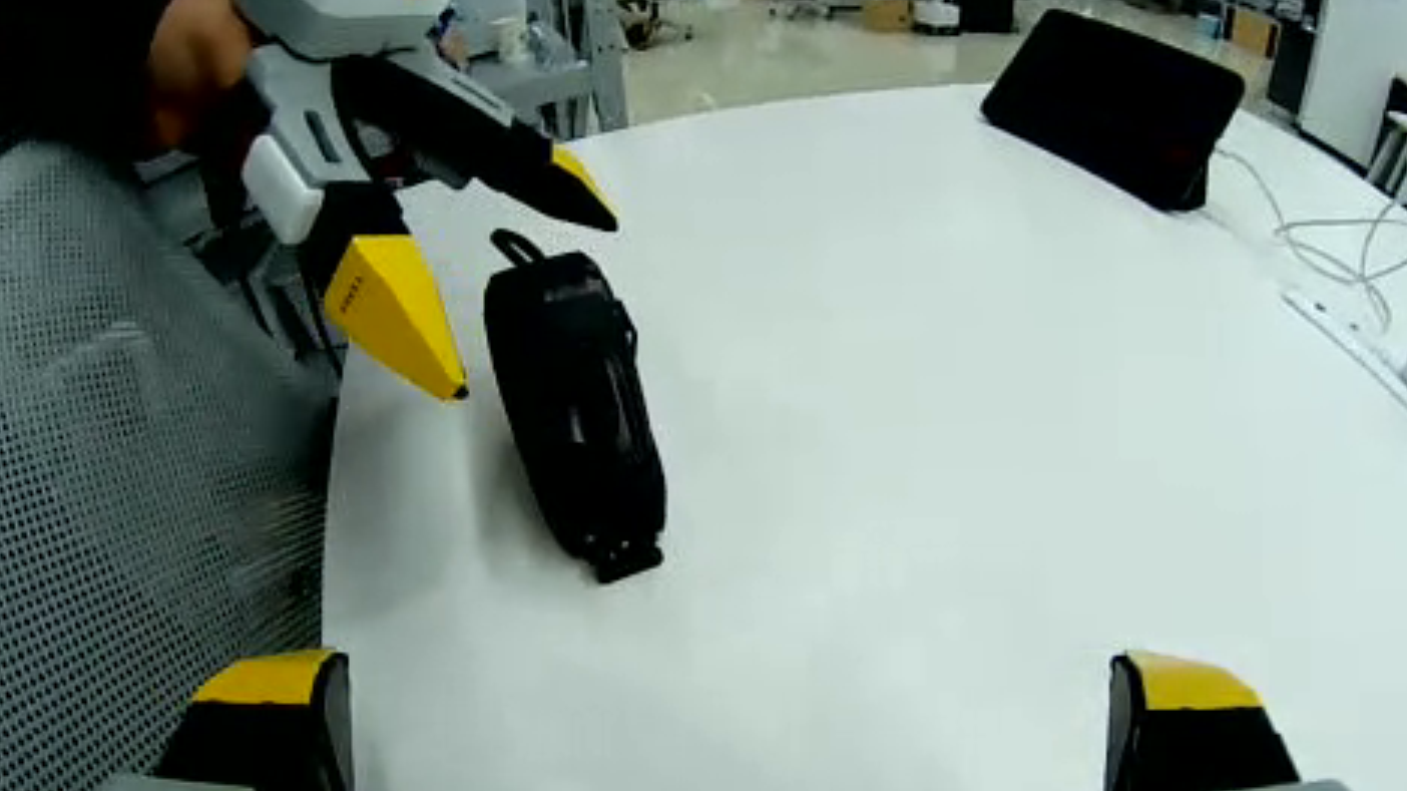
[request] Find the true width of the tape measure @ x=575, y=410. Answer in cm. Say it as you would aloud.
[reply] four centimetres
[request] Looking at this picture, how long is the tape measure @ x=575, y=410 in cm? Say it as you would aloud.
[reply] eleven centimetres
[request] Quick one: depth of the tape measure @ x=575, y=410 in cm? Say it as you would aloud.
[reply] nineteen centimetres
